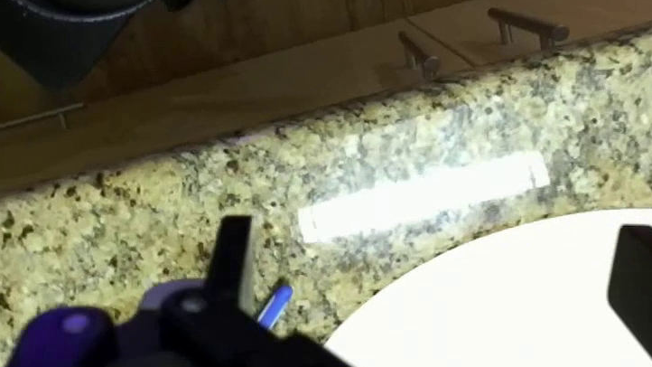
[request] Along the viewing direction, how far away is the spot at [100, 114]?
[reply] ~99.8 cm
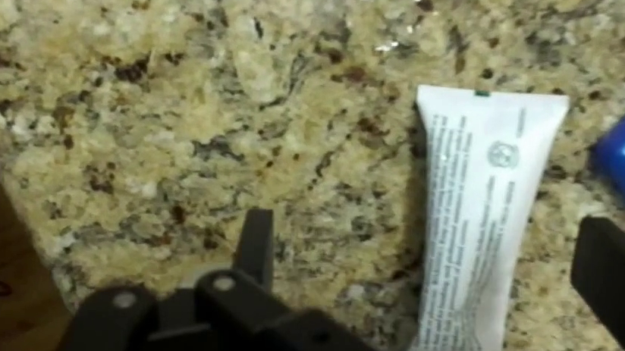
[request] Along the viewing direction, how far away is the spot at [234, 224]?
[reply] ~21.6 cm
